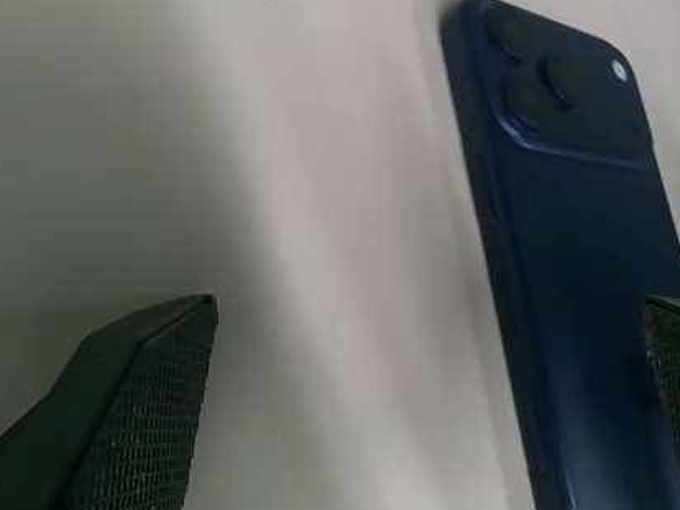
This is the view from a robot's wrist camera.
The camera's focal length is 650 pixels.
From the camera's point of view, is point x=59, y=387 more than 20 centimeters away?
Nope
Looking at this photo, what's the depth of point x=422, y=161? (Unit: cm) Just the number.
15
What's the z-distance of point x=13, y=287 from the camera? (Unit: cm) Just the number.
9
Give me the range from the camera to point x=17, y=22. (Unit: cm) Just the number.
10
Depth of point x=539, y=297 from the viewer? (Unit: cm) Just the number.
14
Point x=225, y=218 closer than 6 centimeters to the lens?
Nope
